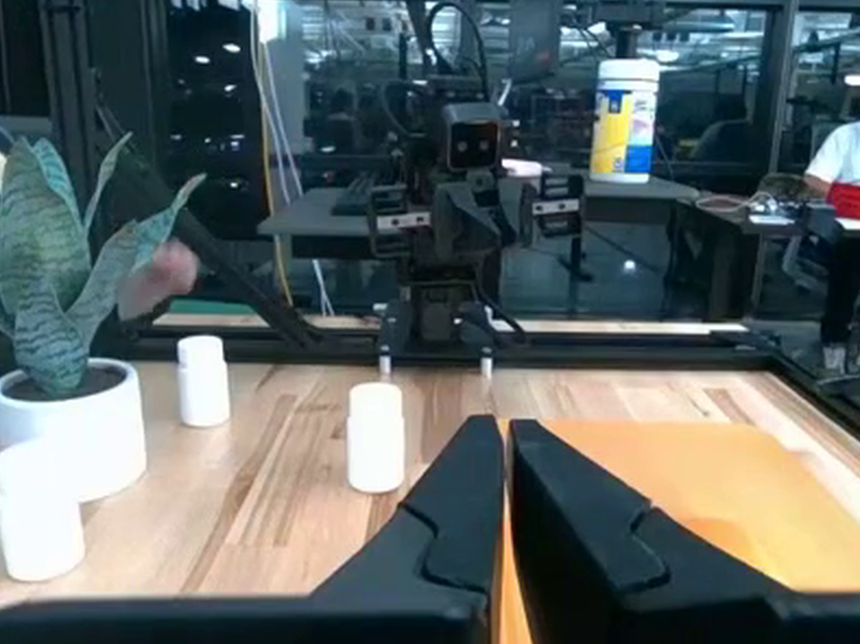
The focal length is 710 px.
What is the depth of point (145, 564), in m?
0.419
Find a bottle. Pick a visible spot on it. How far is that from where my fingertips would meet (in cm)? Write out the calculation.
Where the fingertips would meet: at (514, 443), depth ~ 10.9 cm
Bottle: at (201, 350), depth ~ 59.7 cm
Ahead = object depth - fingertip depth = 59.7 - 10.9 = 48.8 cm
Right of the fingertips ~ -21.6 cm
Down from the fingertips ~ 0.5 cm
Distance = sqrt(ahead**2 + right**2 + down**2) = sqrt(48.8**2 + (-21.6)**2 + 0.5**2) = 53.4 cm
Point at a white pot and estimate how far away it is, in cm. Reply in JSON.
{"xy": [94, 426], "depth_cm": 47.9}
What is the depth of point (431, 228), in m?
0.577
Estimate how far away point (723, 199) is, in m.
2.640
